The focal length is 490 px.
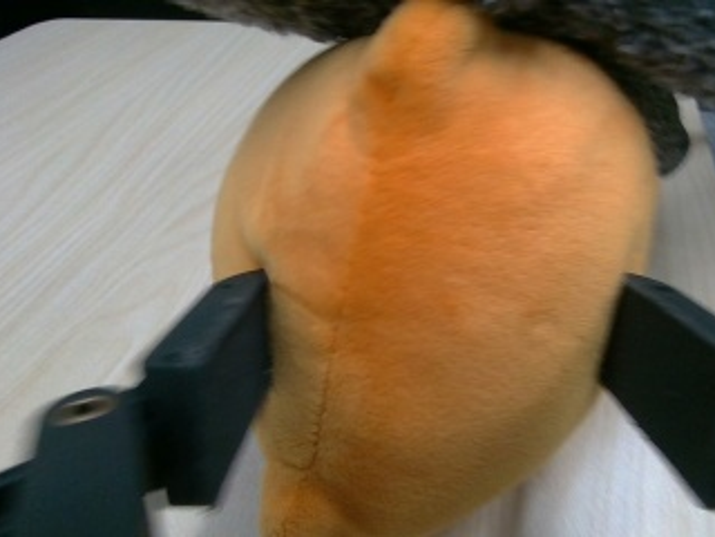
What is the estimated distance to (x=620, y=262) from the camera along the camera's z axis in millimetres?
83

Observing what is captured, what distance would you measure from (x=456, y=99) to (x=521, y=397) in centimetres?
5.0

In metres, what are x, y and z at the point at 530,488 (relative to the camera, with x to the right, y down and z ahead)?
(0.051, 0.065, 0.139)

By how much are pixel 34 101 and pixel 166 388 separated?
0.41 metres

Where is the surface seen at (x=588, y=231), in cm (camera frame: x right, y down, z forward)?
(3.9, -0.6, 7.9)

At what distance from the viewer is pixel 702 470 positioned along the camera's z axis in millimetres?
67

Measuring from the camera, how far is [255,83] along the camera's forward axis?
14.06 inches

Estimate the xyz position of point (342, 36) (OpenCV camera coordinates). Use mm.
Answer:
(-3, -50, 105)

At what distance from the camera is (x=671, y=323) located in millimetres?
73

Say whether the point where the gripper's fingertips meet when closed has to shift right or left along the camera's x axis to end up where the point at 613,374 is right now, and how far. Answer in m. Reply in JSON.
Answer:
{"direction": "right", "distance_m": 0.030}

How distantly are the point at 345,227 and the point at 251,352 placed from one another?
1.02 inches

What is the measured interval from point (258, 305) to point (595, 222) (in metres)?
0.06

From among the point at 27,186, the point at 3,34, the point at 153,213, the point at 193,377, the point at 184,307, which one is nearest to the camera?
the point at 193,377

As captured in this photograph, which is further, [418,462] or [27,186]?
[27,186]

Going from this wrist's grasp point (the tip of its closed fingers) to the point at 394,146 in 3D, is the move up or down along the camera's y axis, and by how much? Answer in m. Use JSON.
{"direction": "up", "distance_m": 0.027}

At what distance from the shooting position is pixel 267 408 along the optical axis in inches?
3.65

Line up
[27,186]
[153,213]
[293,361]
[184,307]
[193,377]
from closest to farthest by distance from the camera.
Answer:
[193,377]
[293,361]
[184,307]
[153,213]
[27,186]

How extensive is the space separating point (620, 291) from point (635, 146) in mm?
27

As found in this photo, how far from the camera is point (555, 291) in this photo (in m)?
0.08

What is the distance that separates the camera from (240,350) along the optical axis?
0.08m

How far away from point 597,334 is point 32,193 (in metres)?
0.31

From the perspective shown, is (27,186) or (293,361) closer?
(293,361)

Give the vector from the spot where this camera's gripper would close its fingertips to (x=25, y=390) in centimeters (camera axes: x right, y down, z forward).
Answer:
(-14.1, 3.8, 7.5)

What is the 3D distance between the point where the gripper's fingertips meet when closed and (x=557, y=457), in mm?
73

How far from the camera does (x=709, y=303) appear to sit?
0.578 feet

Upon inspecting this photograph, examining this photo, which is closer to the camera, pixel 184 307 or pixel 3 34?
pixel 184 307

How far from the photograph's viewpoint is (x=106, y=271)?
0.755 ft
